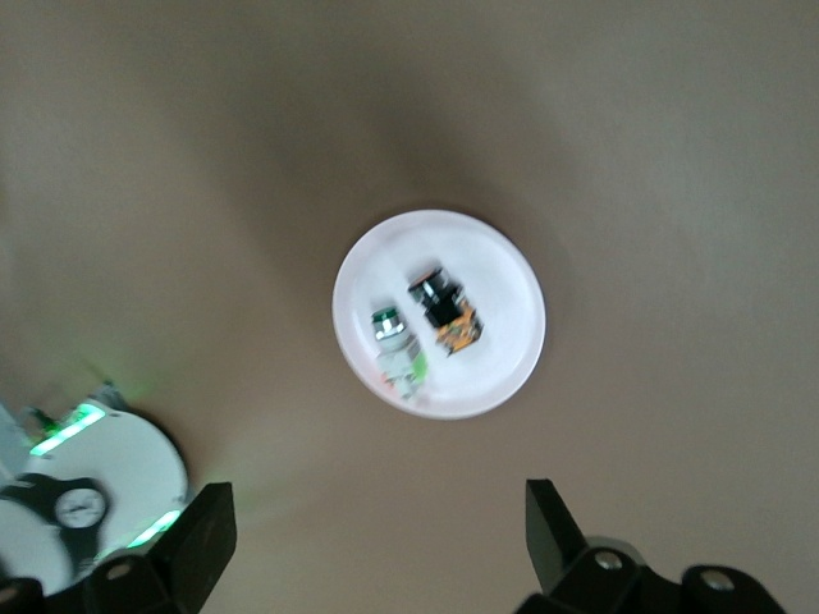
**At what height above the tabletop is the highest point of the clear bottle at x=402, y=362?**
3.8 cm

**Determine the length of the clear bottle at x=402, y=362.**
7.7 cm

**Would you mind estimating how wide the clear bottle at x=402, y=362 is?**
3.8 cm

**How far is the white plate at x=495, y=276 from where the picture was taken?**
40.1 cm

